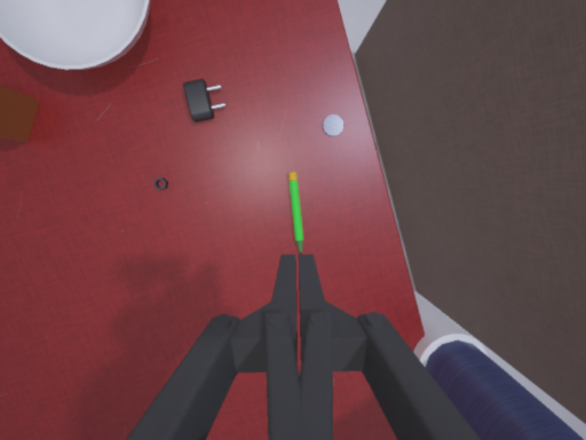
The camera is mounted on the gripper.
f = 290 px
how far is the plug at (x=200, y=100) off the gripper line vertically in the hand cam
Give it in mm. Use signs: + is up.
46

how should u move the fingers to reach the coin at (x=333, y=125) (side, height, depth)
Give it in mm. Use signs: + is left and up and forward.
[-44, 19, 244]

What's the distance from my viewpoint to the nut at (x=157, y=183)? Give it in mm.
320

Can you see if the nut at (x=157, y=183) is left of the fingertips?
Yes.

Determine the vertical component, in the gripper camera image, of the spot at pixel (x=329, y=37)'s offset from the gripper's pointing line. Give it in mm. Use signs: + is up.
106

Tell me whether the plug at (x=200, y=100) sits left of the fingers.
Yes.

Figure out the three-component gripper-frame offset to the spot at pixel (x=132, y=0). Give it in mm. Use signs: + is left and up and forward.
[168, 138, 271]

